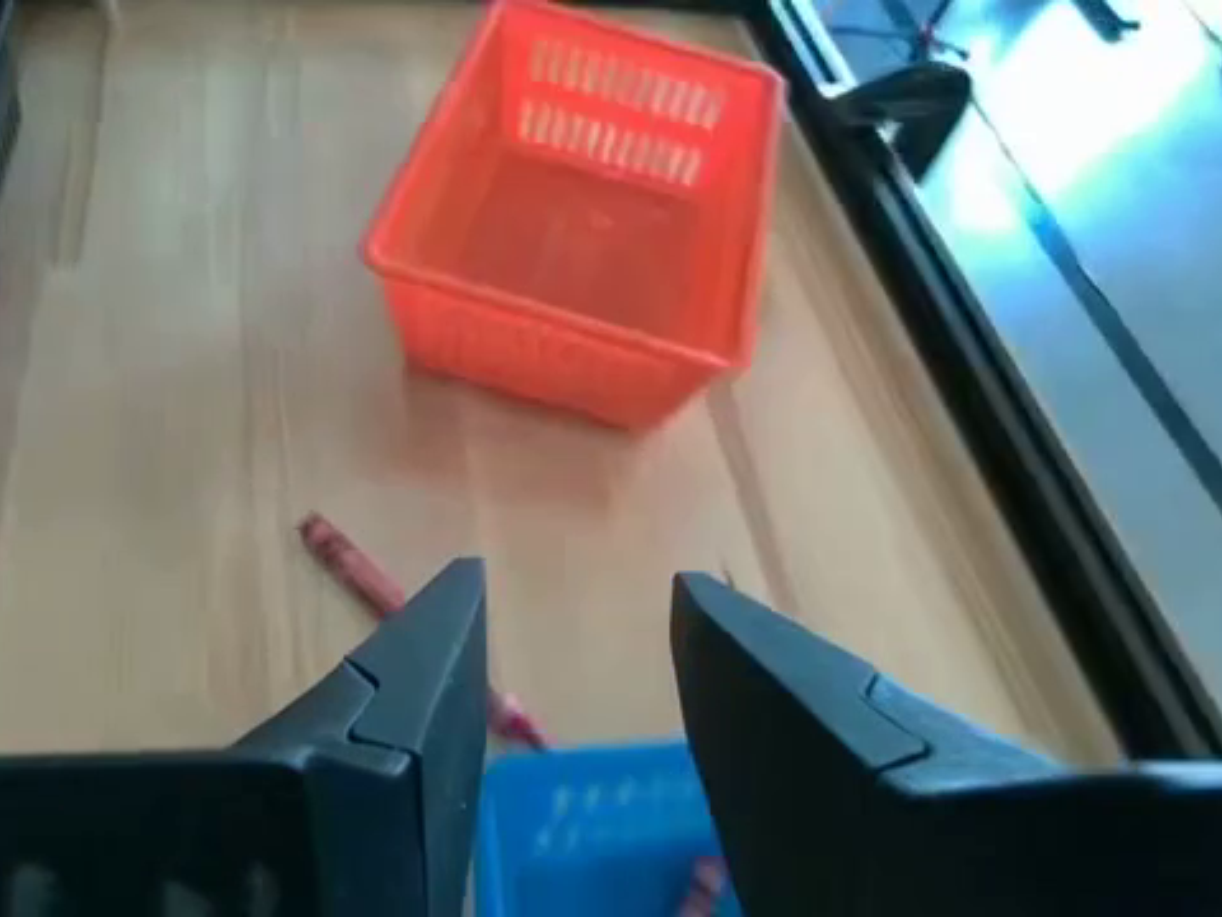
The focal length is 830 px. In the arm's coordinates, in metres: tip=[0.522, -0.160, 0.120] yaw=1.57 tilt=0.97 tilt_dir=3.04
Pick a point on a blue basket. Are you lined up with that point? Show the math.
Blue basket: at (594, 816)
Spot straight below the gripper: (525, 746)
Gap right in the image ≈ 0.018 m
Gap up in the image ≈ -0.009 m
Image right, in the arm's axes = (cos(yaw), sin(yaw)) = (cos(1.57), sin(1.57)) = (0.001, 1.000)
Image up, in the arm's axes = (-sin(yaw), cos(yaw)) = (-1.000, 0.001)
Move = gap right × image right + gap up × image up = 0.018 × (0.001, 1.000) + (-0.009) × (-1.000, 0.001) = (0.009, 0.018) m
New position = tip + move = (0.522, -0.160) + (0.009, 0.018) = (0.531, -0.142) m
Distance to move = √(0.009² + 0.018²) = 0.02012 m
Lined up (within 0.02 m)? 0.02012 ≥ 0.02, so no
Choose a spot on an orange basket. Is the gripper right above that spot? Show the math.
Orange basket: at (571, 220)
Spot straight below the gripper: (525, 746)
Gap right in the image ≈ 0.025 m
Gap up in the image ≈ 0.217 m
Image right, in the arm's axes = (cos(yaw), sin(yaw)) = (cos(1.57), sin(1.57)) = (0.001, 1.000)
Image up, in the arm's axes = (-sin(yaw), cos(yaw)) = (-1.000, 0.001)
Move = gap right × image right + gap up × image up = 0.025 × (0.001, 1.000) + 0.217 × (-1.000, 0.001) = (-0.217, 0.025) m
New position = tip + move = (0.522, -0.160) + (-0.217, 0.025) = (0.305, -0.135) m
Distance to move = √((-0.217)² + 0.025²) = 0.218 m
Lined up (within 0.02 m)? 0.218 ≥ 0.02, so no
